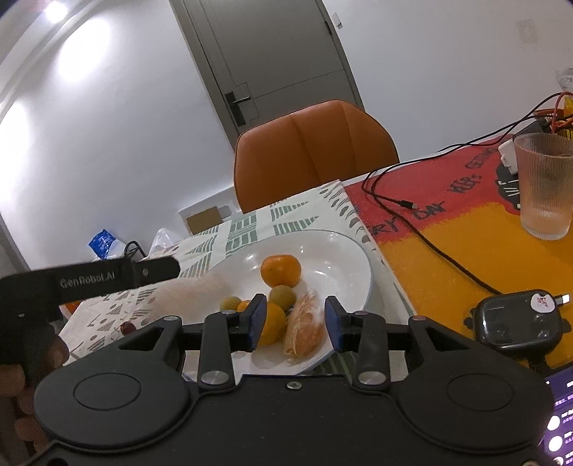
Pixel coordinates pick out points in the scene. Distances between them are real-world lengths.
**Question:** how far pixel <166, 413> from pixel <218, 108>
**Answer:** 175.3 centimeters.

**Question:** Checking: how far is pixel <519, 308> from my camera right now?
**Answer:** 13.6 centimeters.

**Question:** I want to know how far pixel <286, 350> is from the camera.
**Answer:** 19.8 centimeters.

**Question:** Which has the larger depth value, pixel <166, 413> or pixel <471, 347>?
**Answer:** Pixel <471, 347>.

